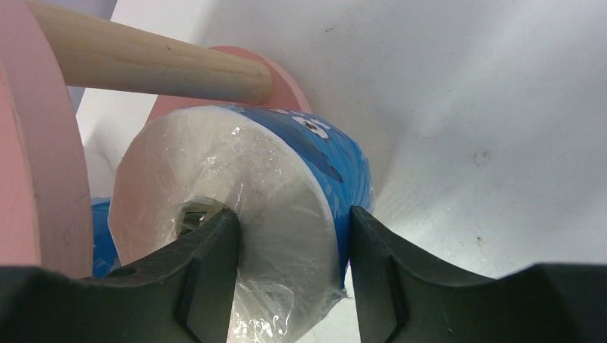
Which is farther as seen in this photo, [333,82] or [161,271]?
[333,82]

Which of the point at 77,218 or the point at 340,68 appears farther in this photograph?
the point at 340,68

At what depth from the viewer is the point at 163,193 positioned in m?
0.14

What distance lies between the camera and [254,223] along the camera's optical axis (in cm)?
12.3

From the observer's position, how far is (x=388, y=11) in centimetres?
22.1

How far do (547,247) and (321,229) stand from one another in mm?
162

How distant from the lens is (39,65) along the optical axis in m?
0.10

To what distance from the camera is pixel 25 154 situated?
87 mm

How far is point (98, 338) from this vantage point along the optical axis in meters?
0.05

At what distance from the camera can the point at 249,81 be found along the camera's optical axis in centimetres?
21.5

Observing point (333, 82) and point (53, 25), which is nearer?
point (53, 25)

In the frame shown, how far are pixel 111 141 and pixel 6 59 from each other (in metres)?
0.34

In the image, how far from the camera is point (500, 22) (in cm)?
19.2

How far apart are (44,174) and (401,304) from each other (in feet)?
0.33

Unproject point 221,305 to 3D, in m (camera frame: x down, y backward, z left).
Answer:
(0.044, -0.108, 0.027)

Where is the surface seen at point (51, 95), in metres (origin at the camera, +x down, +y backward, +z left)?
(-0.023, -0.096, 0.076)

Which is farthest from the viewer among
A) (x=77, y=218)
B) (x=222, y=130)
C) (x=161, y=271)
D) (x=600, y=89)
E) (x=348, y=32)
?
(x=348, y=32)

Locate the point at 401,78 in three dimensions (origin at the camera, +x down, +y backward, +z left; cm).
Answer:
(-6.3, -22.3, -6.7)

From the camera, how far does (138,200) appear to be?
0.14 m

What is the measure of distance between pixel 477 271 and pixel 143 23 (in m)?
0.38

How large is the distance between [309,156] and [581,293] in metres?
0.09

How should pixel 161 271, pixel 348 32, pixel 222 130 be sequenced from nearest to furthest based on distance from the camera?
1. pixel 161 271
2. pixel 222 130
3. pixel 348 32

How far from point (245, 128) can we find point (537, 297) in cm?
10.0
